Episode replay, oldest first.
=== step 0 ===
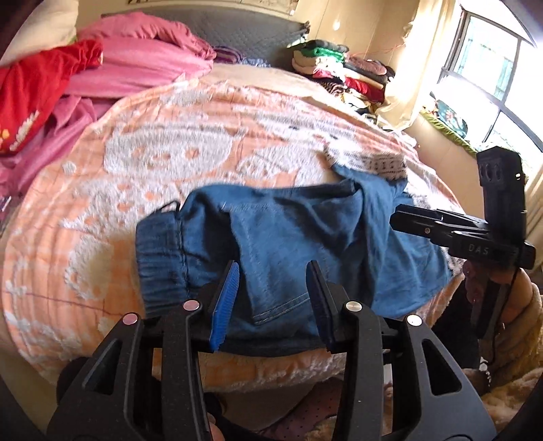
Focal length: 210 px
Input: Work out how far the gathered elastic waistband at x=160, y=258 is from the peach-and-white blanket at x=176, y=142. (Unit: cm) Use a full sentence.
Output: In the real scene, the gathered elastic waistband at x=160, y=258 and the peach-and-white blanket at x=176, y=142 are separated by 24.2 centimetres, point to point.
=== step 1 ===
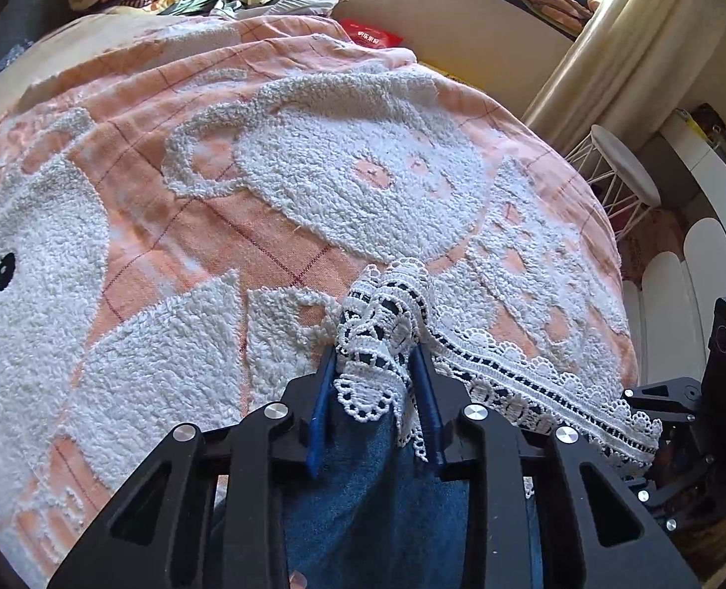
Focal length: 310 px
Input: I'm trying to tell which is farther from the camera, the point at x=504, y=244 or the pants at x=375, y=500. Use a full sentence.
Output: Comparing how far the point at x=504, y=244 and the pants at x=375, y=500 are from the camera, the farther is the point at x=504, y=244.
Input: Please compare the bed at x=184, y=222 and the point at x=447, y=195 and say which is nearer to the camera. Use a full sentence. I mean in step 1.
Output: Comparing how far the bed at x=184, y=222 and the point at x=447, y=195 are from the camera, the nearer is the bed at x=184, y=222.
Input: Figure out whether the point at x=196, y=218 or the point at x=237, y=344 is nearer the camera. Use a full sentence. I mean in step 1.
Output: Of the point at x=237, y=344 and the point at x=196, y=218, the lower depth value goes to the point at x=237, y=344.
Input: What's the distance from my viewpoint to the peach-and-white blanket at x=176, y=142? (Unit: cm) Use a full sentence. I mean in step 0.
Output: The distance from the camera to the peach-and-white blanket at x=176, y=142 comes out to 30.5 centimetres.
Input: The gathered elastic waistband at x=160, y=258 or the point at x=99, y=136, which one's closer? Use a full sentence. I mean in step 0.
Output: Of the point at x=99, y=136 and the gathered elastic waistband at x=160, y=258, the lower depth value goes to the gathered elastic waistband at x=160, y=258.
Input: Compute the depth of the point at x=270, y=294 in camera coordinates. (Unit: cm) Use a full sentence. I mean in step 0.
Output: The camera is separated from the point at x=270, y=294 by 15.6 centimetres.
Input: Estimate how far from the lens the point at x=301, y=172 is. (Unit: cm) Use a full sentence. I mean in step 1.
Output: The z-distance from the camera to the point at x=301, y=172 is 16.0 centimetres.
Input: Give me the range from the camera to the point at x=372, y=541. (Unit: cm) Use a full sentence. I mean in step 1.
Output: The camera is separated from the point at x=372, y=541 by 8.4 centimetres.
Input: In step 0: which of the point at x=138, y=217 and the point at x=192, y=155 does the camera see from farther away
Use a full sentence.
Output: Given the point at x=138, y=217 and the point at x=192, y=155, the farther one from the lens is the point at x=192, y=155.
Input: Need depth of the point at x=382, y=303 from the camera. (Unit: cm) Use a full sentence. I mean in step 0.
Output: Looking through the camera, the point at x=382, y=303 is about 20.6 centimetres away.
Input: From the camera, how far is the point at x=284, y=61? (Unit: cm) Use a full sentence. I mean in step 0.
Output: Along the camera's viewing axis, the point at x=284, y=61 is 171.0 centimetres out.
